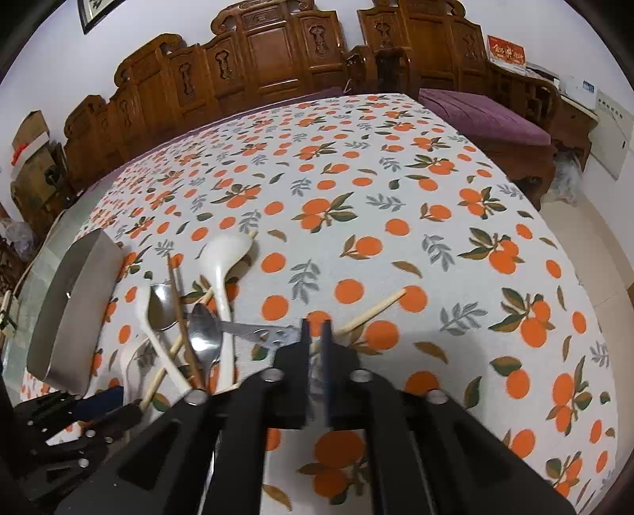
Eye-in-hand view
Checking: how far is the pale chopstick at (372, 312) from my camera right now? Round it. 16 centimeters
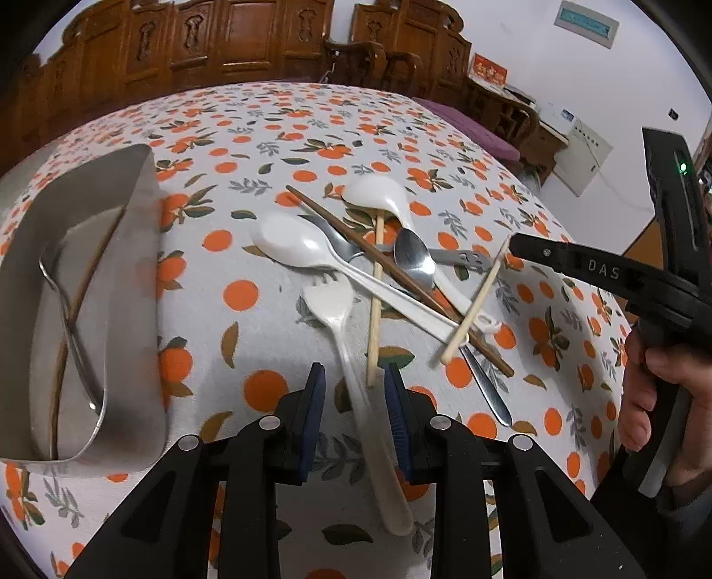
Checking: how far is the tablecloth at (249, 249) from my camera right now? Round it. 17 centimeters
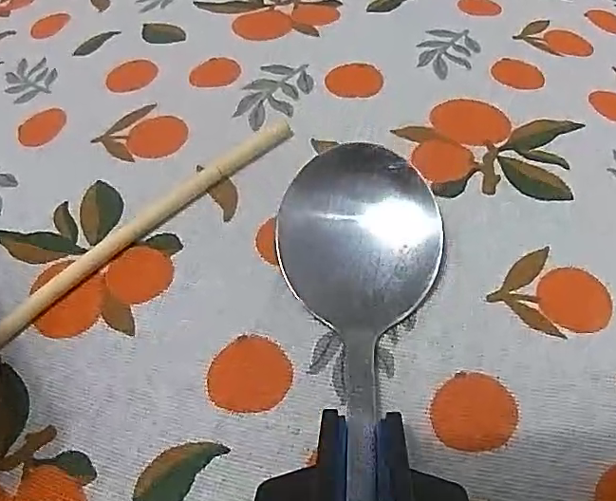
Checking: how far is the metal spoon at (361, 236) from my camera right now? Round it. 15 centimeters
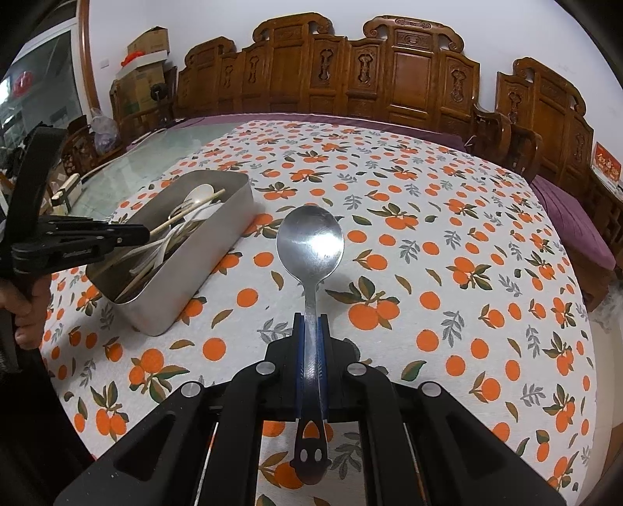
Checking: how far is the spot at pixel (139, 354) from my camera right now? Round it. 17 centimeters
